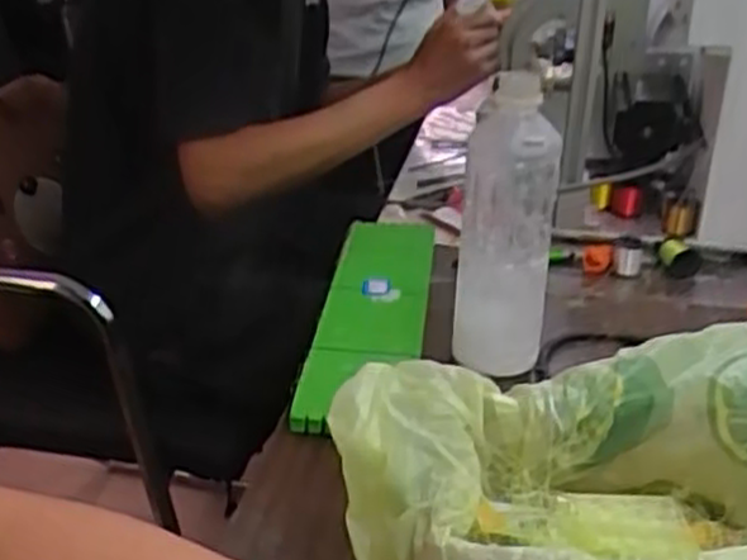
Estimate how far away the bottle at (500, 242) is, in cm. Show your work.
Endpoints: (527, 71), (490, 377)
Real span: about 22.8 cm
Apparent span = sqrt((527 - 490)^2 + (377 - 71)^2) = 308 px
Focal length: about 920 px
Depth = focal length * real span / apparent span = 920 * 22.8 / 308 = 68.1 cm
